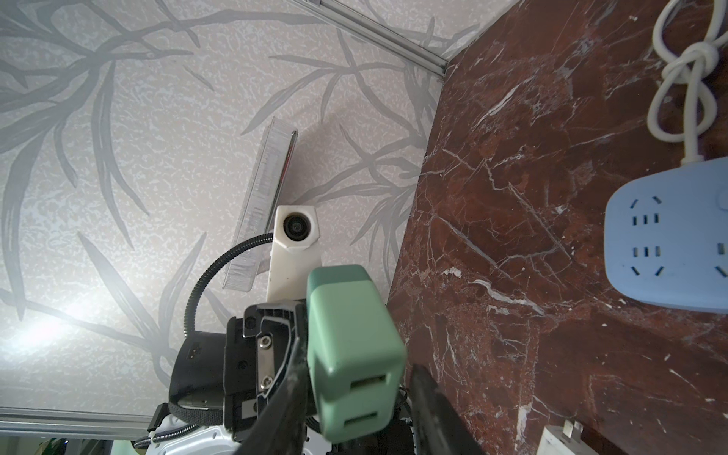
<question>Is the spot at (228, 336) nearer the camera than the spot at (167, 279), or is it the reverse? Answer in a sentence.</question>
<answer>Between the spot at (167, 279) and the spot at (228, 336), the nearer to the camera turns out to be the spot at (228, 336).</answer>
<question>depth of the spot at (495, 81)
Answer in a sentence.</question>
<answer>The camera is separated from the spot at (495, 81) by 18.5 inches.</answer>
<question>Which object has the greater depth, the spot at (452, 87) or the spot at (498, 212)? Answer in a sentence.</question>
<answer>Given the spot at (452, 87) and the spot at (498, 212), the farther one from the lens is the spot at (452, 87).</answer>
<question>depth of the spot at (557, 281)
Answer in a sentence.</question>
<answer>In camera coordinates, the spot at (557, 281) has a depth of 11.3 inches.</answer>
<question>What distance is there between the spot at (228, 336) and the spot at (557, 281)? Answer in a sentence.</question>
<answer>Measured in 3D, the distance from the spot at (228, 336) to the spot at (557, 281) is 13.1 inches.</answer>
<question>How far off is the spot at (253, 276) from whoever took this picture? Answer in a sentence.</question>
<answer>The camera is separated from the spot at (253, 276) by 24.0 inches.</answer>
